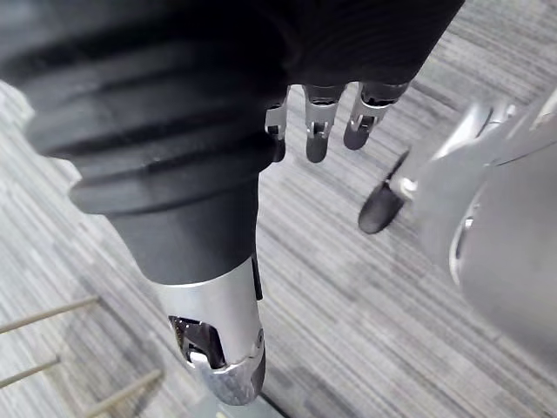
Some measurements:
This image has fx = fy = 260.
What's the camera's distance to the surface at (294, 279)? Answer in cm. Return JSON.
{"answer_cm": 65.2}
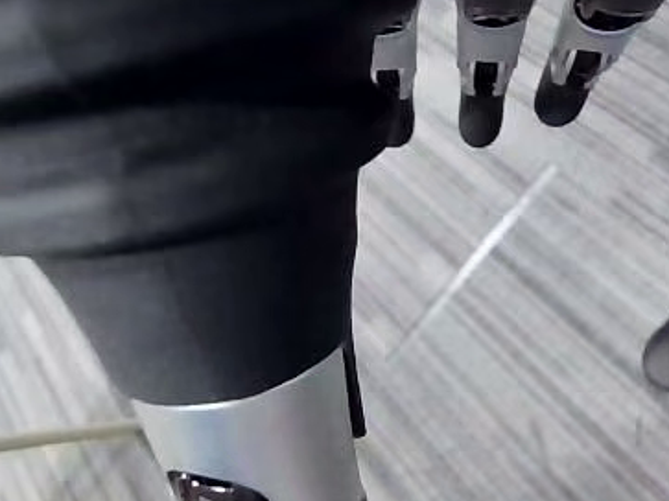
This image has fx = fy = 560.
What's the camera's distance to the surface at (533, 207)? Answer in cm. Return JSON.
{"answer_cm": 62.1}
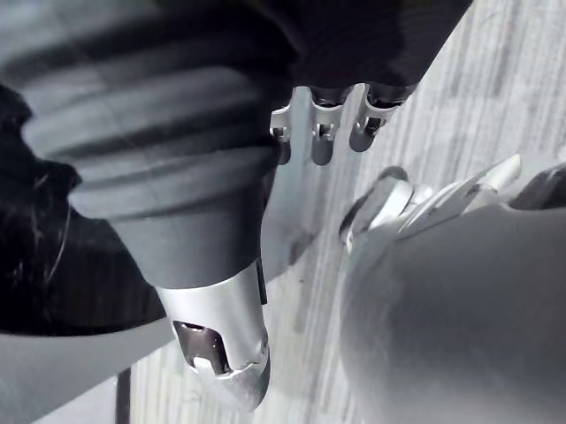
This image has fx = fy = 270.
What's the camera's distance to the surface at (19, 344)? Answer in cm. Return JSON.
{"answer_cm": 18.4}
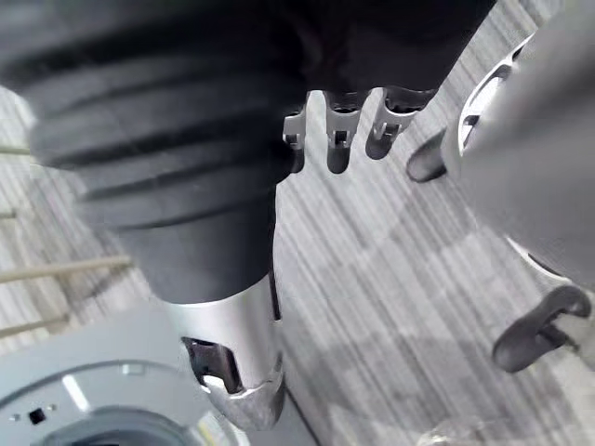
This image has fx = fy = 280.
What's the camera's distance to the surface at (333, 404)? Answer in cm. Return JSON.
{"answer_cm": 65.4}
